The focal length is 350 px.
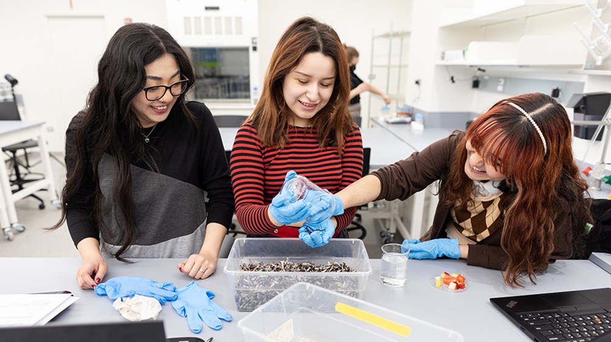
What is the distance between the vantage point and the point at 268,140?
1076mm

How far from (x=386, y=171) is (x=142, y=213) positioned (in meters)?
0.82

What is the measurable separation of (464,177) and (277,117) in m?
0.60

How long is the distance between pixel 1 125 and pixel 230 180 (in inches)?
108

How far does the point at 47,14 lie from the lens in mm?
4590

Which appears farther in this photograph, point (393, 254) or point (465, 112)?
point (465, 112)

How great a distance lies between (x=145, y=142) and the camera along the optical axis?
1137 millimetres

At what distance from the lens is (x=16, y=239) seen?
267 cm

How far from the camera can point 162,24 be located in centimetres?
449

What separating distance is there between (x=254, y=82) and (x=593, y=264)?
4.09m

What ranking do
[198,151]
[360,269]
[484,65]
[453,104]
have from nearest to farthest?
[360,269] < [198,151] < [484,65] < [453,104]

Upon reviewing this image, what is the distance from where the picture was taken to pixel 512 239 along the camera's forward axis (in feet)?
3.12

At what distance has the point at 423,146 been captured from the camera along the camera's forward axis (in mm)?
2588

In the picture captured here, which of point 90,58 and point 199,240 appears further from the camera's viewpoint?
point 90,58

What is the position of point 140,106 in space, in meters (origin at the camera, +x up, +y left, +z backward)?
(0.19, 0.50, -1.05)

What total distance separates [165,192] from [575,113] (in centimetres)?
176

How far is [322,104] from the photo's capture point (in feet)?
3.51

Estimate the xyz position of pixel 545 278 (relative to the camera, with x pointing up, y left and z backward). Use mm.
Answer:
(-297, -665, -970)

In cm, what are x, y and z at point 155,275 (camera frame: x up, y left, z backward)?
(-28, 41, -95)

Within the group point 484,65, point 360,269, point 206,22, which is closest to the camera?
point 360,269

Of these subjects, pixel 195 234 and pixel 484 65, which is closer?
pixel 195 234

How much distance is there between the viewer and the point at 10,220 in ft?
8.91

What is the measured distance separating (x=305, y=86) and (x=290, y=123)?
16 cm
